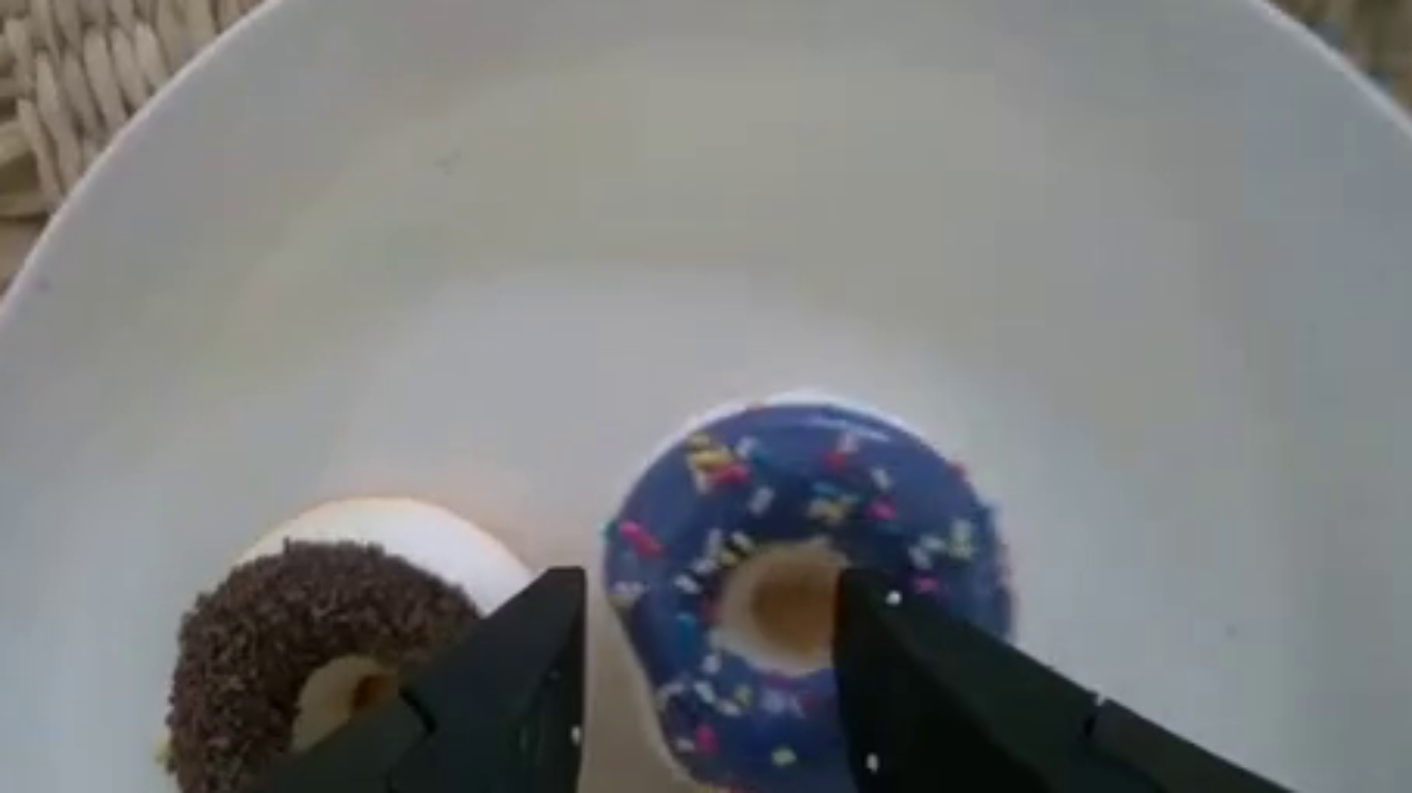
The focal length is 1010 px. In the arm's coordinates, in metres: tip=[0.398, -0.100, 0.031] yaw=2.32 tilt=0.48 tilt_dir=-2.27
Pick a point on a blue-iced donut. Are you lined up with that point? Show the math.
Blue-iced donut: at (800, 480)
Spot straight below the gripper: (698, 616)
Error right in the image ~ 0.011 m
Error up in the image ~ 0.015 m
Image right, in the arm's axes = (cos(yaw), sin(yaw)) = (cos(2.32), sin(2.32)) = (-0.681, 0.732)
Image up, in the arm's axes = (-sin(yaw), cos(yaw)) = (-0.732, -0.681)
Move = error right * image right + error up * image up = 0.011 * (-0.681, 0.732) + 0.015 * (-0.732, -0.681) = (-0.018, -0.002) m
Target = tip + move = (0.398, -0.100) + (-0.018, -0.002) = (0.380, -0.102) m
Distance to move = sqrt((-0.018)**2 + (-0.002)**2) = 0.018 m
Lined up (within 0.02 m)? 0.018 < 0.02, so yes
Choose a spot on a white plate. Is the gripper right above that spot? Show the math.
White plate: at (676, 141)
Spot straight below the gripper: (698, 616)
Error right in the image ~ -0.002 m
Error up in the image ~ 0.063 m
Image right, in the arm's axes = (cos(yaw), sin(yaw)) = (cos(2.32), sin(2.32)) = (-0.681, 0.732)
Image up, in the arm's axes = (-sin(yaw), cos(yaw)) = (-0.732, -0.681)
Move = error right * image right + error up * image up = -0.002 * (-0.681, 0.732) + 0.063 * (-0.732, -0.681) = (-0.045, -0.044) m
Target = tip + move = (0.398, -0.100) + (-0.045, -0.044) = (0.353, -0.144) m
Distance to move = sqrt((-0.045)**2 + (-0.044)**2) = 0.063 m
Lined up (within 0.02 m)? 0.063 >= 0.02, so no
